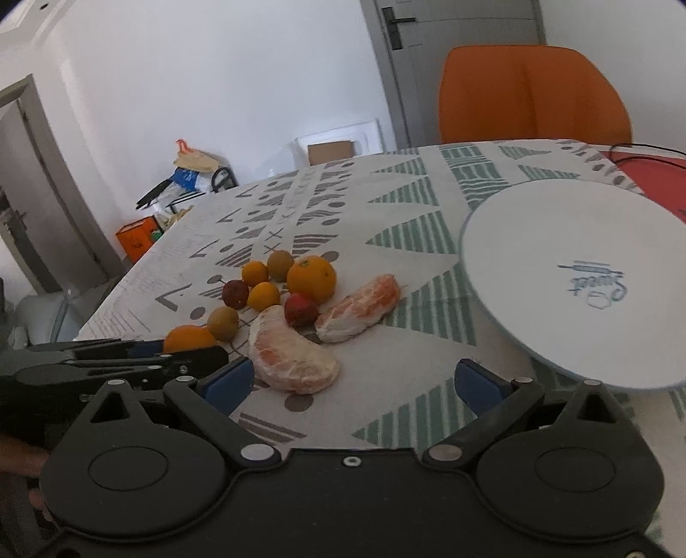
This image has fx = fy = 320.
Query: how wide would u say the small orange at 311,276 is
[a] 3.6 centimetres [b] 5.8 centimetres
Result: a
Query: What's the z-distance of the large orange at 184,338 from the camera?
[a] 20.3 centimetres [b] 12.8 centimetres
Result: a
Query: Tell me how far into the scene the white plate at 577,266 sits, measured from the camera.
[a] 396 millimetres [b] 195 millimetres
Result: b
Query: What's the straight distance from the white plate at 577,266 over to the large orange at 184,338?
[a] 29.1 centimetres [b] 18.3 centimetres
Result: a
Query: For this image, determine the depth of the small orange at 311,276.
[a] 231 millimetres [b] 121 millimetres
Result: a
